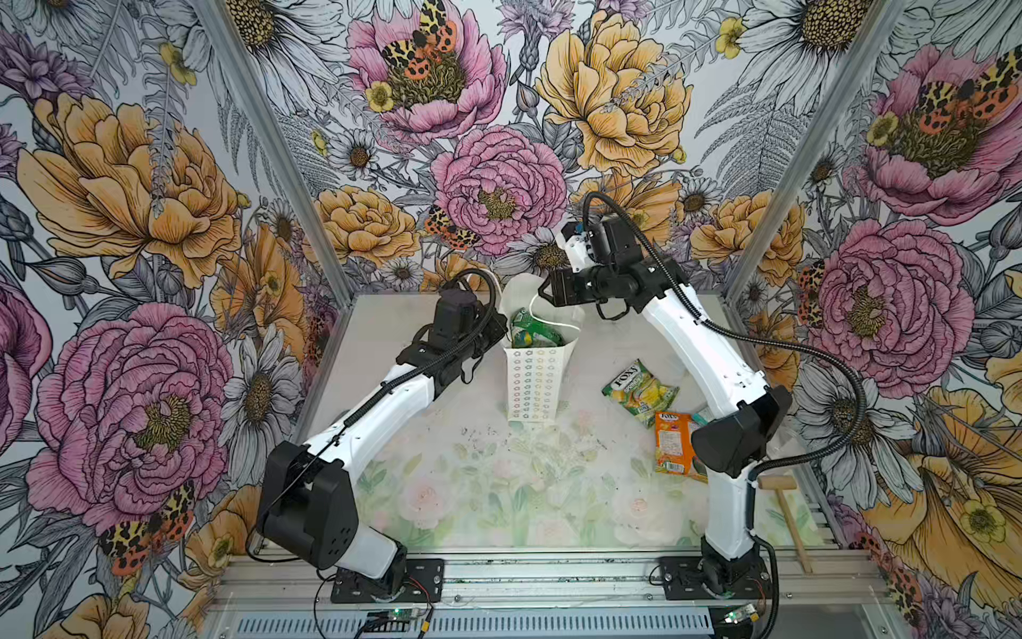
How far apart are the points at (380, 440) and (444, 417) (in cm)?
47.5
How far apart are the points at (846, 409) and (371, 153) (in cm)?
118.2
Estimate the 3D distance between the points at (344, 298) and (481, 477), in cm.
72.8
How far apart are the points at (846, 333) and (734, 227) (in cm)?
40.3
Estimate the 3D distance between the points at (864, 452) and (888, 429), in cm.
8.1
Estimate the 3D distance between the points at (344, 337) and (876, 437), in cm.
125.4
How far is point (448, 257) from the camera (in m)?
1.177
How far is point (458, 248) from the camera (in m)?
1.149
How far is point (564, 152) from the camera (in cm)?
94.3
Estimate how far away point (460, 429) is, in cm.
95.7
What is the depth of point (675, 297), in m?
0.541
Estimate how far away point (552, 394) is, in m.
0.883
